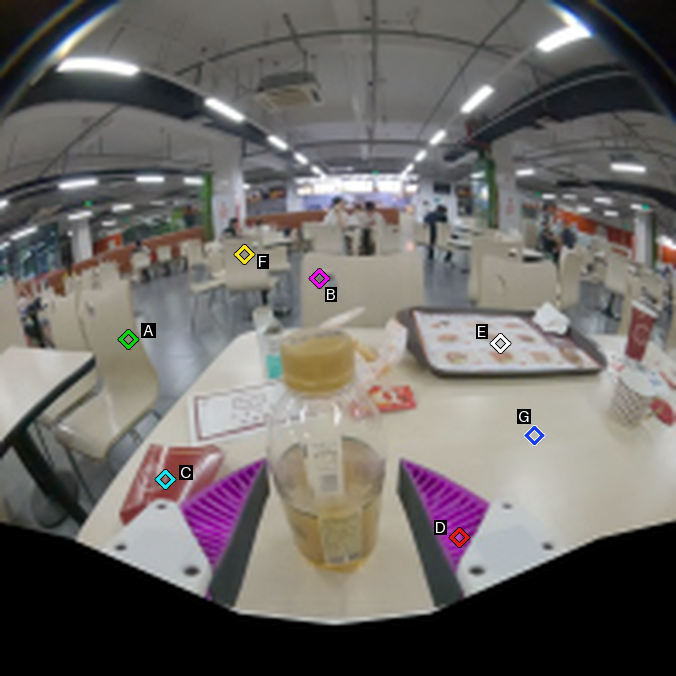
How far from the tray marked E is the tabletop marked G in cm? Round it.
25 centimetres

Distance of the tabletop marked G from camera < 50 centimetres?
yes

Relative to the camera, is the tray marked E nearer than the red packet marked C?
no

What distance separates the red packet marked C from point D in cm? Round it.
26 centimetres

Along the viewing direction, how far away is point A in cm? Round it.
85 centimetres

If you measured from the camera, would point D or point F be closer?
point D

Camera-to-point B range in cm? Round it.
81 centimetres

